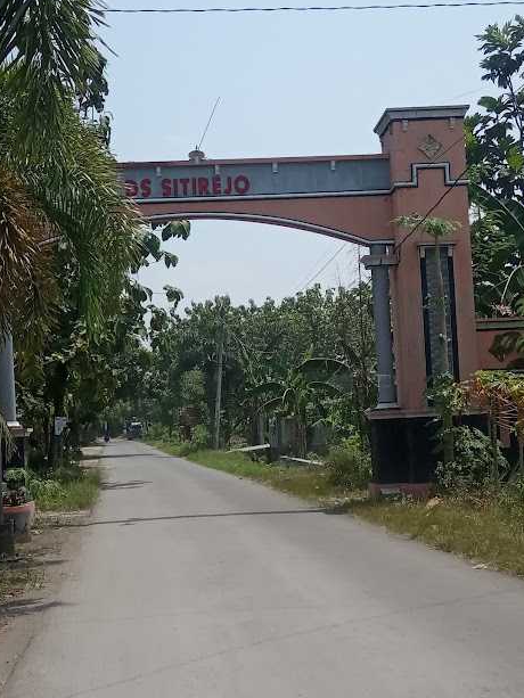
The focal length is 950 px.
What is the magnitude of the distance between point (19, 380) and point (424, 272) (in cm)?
1125

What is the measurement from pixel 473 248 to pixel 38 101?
1840cm

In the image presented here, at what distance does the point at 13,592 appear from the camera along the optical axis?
10.8 meters

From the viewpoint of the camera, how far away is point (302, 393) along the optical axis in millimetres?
31625

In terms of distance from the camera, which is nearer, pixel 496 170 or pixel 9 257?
pixel 9 257

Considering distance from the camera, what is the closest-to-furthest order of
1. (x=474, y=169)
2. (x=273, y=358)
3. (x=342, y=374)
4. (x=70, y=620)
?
(x=70, y=620)
(x=474, y=169)
(x=342, y=374)
(x=273, y=358)

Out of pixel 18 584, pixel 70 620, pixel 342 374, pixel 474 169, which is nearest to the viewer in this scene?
pixel 70 620

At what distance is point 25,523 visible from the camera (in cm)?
1565

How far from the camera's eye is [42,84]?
951 centimetres

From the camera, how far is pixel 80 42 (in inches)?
365

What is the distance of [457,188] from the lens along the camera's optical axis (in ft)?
62.6

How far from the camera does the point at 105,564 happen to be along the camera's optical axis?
1266cm

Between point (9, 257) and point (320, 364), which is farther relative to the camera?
point (320, 364)

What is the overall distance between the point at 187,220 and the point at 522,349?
7.07 meters

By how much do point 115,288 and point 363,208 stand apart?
28.9ft

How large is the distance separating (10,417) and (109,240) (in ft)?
21.1

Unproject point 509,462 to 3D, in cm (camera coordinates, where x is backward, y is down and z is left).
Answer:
(-1883, 225, -490)

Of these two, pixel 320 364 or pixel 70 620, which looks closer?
pixel 70 620

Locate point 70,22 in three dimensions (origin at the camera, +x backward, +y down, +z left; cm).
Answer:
(-913, -315, 185)

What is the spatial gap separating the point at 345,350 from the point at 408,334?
5.02 m

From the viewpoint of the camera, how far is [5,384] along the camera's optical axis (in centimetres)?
1655

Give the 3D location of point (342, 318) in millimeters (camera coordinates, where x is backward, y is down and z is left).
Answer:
(-25790, -834, -2178)

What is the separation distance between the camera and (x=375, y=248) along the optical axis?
19356mm
